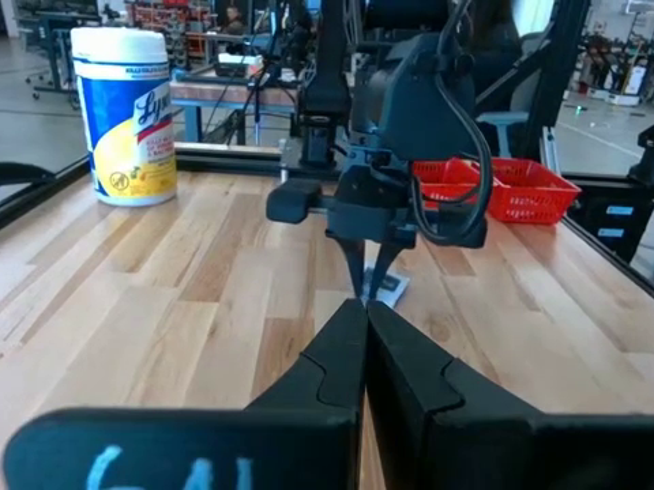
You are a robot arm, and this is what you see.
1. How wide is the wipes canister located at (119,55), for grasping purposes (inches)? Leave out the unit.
4.1
